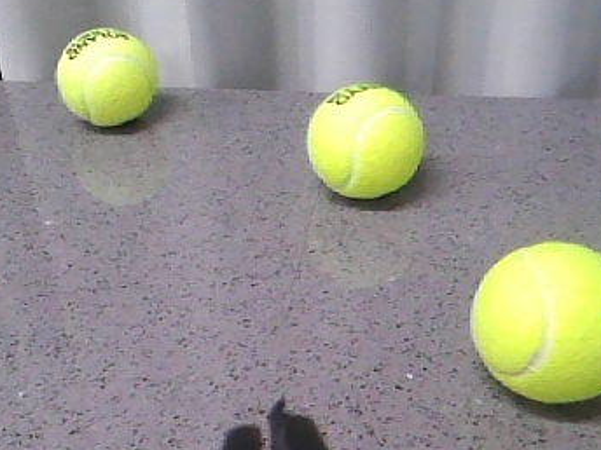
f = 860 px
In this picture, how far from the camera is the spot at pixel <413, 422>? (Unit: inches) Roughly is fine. Approx. 14 in
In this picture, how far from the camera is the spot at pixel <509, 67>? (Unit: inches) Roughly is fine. Approx. 25 in
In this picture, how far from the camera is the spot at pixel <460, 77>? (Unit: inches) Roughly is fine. Approx. 26 in
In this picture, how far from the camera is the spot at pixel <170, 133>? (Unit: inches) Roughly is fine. Approx. 24 in
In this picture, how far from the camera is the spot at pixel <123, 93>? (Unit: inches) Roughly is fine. Approx. 23 in
